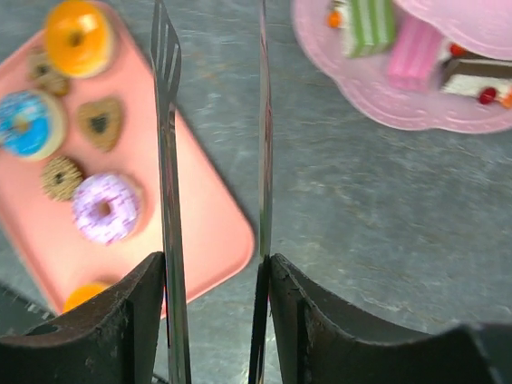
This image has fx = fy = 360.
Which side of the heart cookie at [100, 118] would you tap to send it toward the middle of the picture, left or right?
left
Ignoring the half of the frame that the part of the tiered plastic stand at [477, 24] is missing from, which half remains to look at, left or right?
right
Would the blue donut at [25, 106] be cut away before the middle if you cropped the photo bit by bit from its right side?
no
